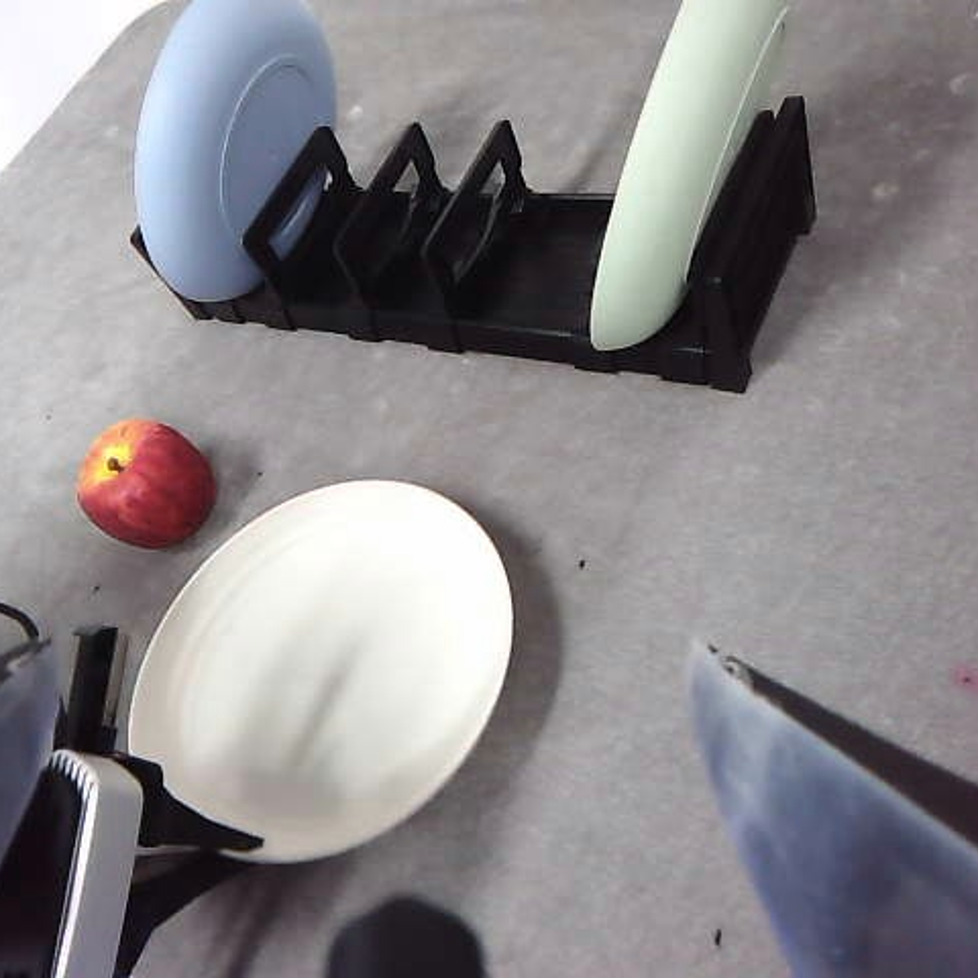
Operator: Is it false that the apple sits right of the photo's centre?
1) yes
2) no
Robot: 1)
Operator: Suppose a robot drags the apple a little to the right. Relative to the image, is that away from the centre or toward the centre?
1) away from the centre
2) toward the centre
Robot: 2)
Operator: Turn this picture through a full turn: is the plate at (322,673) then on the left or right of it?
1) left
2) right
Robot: 1)
